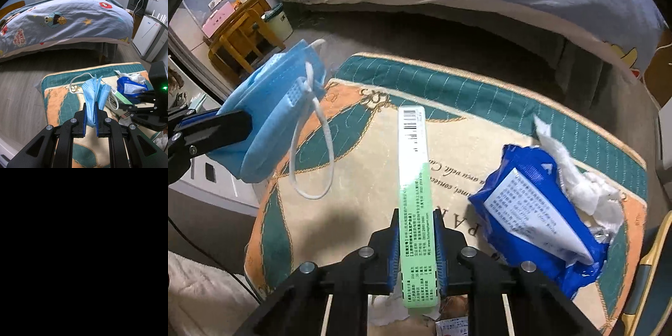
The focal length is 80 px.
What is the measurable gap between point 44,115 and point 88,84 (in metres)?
0.446

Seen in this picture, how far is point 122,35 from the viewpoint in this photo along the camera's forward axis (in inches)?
13.54

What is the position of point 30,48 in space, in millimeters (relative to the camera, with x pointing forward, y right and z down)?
(462, -411, -269)

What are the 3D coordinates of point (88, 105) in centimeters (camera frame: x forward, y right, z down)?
(11.1, 0.6, 3.0)

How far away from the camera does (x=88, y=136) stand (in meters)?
0.199

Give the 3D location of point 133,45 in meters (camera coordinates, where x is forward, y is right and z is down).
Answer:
(0.936, 0.740, -0.604)

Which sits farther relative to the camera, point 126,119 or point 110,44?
point 110,44

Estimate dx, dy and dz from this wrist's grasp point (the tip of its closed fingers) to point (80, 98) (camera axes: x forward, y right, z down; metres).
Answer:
(0.134, -0.025, 0.012)

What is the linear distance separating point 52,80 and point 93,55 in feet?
1.812

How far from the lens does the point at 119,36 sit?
0.350 metres

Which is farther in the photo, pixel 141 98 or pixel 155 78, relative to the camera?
pixel 141 98

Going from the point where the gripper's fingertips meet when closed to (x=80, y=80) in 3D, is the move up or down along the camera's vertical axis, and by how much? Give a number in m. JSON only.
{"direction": "up", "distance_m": 0.049}

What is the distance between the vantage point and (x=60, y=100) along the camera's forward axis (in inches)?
10.03

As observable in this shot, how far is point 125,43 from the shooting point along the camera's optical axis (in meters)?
0.373

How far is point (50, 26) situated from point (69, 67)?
0.359 meters

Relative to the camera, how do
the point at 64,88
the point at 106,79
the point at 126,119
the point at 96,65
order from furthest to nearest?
1. the point at 96,65
2. the point at 106,79
3. the point at 64,88
4. the point at 126,119

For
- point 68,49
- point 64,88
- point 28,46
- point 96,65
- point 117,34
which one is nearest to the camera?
point 64,88

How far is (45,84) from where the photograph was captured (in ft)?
0.930

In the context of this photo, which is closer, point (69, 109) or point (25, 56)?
point (69, 109)

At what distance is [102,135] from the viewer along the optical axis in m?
0.060

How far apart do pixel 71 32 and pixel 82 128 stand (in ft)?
1.552

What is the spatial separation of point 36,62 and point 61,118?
0.664m

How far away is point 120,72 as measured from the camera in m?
0.332

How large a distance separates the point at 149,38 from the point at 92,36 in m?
0.775

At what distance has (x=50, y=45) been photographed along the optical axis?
1.475 feet

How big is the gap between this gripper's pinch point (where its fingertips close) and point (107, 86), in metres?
0.046

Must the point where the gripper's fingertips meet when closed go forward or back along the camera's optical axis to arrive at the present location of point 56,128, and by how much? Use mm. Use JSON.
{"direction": "back", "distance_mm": 62}
